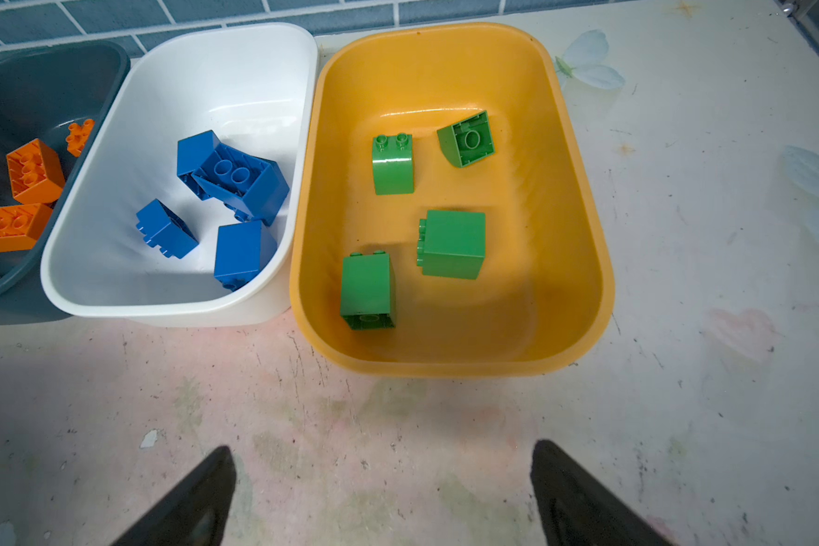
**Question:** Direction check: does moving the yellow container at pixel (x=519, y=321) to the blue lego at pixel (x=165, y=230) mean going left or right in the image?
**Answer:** Left.

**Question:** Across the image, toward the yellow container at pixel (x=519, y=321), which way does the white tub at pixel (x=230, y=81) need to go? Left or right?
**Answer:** Right.

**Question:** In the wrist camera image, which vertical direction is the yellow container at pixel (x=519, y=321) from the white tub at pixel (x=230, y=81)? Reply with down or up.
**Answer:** Down.

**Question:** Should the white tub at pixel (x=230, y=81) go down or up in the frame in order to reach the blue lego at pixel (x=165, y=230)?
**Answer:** Down.

